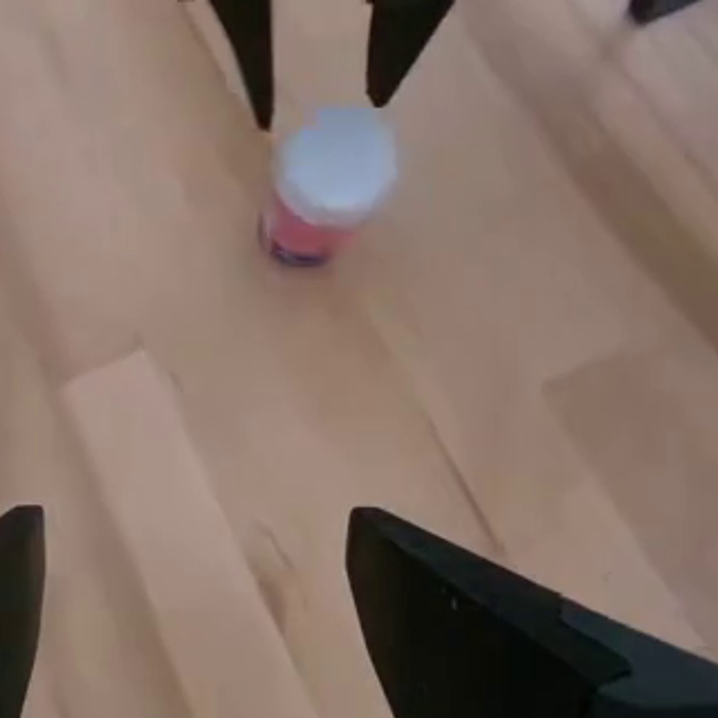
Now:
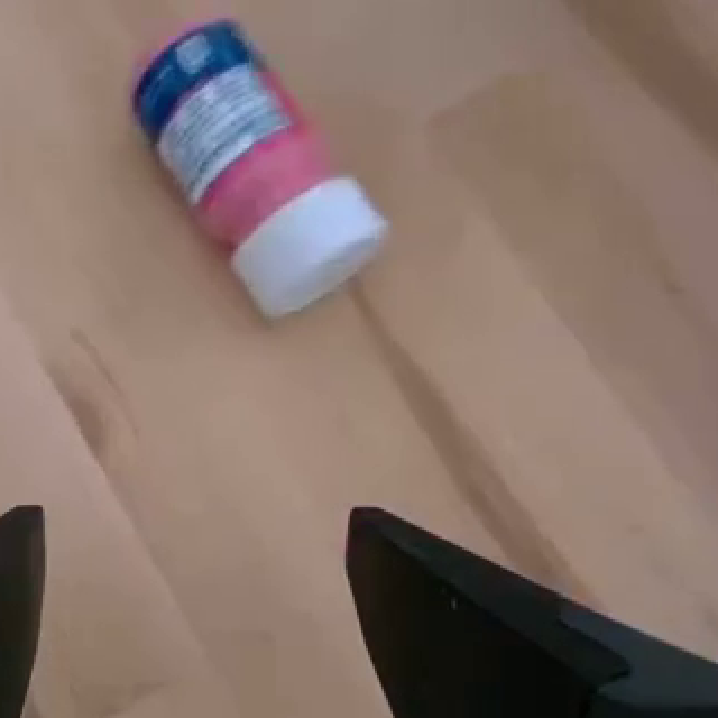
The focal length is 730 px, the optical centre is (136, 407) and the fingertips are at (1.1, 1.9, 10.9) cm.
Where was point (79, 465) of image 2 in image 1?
[265, 632]
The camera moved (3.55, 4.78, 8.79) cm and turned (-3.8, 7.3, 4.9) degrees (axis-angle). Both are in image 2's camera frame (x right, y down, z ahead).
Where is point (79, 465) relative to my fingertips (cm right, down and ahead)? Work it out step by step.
In image 1: (265, 632)
Lens distortion: small
Without the rotation = (265, 632) rotated by (3.8, -7.3, -4.9) degrees = (185, 569)
Disparity in x = 185 − 79 = 106 px
Pixels from centre = 185 − 136 = 49 px
Depth = (focal length × move right − pixels from centre × move ahead) ÷ disparity = (730 × 3.55 − 49 × 8.79) ÷ 106 = (2591.5 − 430.71) ÷ 106 = 2160.79 ÷ 106 = 20.4 cm
Right of the camera = (x − centre x) × depth ÷ focal length = (79 − 136) × 20.4 ÷ 730 = -1.6 cm
Down from the camera = (y − centre y) × depth ÷ focal length = (465 − 407) × 20.4 ÷ 730 = 1.6 cm
Offset = (right, down, depth) − fingertips = (-1.6, 1.6, 20.4) − (1.1, 1.9, 10.9) = (-2.7, -0.3, 9.5) cm
Between the fingers? no
